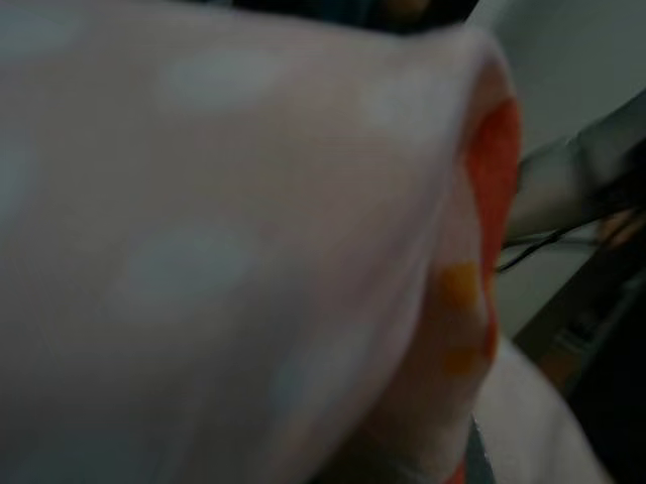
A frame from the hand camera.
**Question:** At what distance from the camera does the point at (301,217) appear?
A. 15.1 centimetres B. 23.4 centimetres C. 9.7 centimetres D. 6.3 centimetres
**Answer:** C. 9.7 centimetres

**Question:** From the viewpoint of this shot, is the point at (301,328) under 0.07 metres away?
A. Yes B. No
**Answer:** B. No

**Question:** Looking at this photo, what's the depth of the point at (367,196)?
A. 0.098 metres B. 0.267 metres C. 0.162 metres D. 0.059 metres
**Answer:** A. 0.098 metres

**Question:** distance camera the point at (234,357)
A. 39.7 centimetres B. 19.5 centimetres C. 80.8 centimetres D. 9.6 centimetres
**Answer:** D. 9.6 centimetres

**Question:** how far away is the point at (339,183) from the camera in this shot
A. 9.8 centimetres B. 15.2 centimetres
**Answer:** A. 9.8 centimetres

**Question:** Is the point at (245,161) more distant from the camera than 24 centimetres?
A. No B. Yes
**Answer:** A. No

